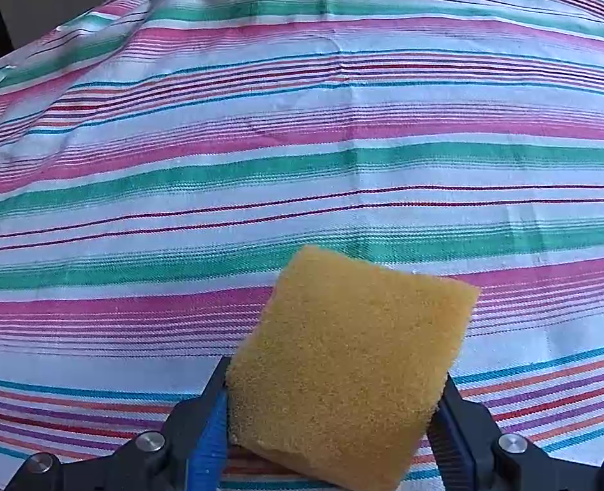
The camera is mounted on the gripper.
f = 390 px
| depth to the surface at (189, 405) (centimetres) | 9.2 |
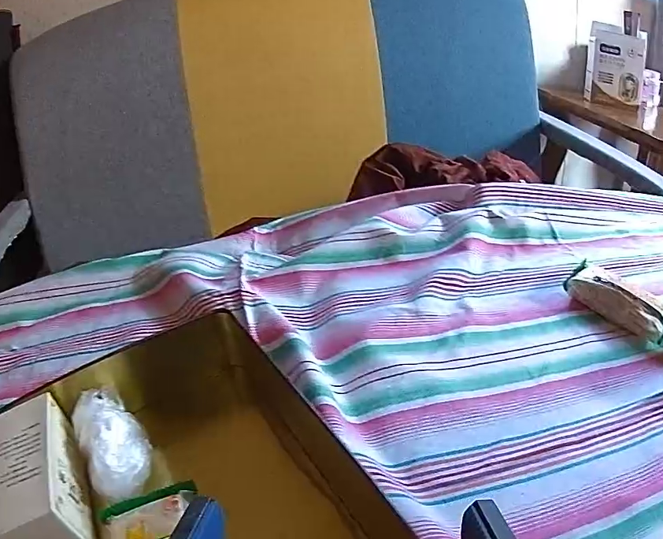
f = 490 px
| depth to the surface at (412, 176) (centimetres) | 72.2 |
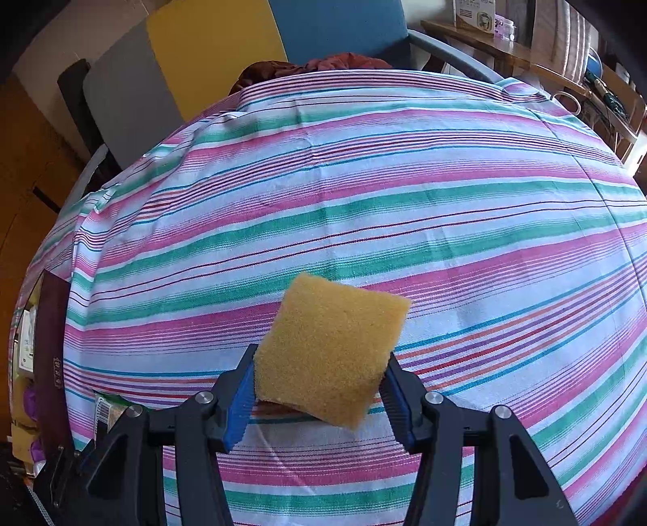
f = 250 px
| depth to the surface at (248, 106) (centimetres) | 23.3 |
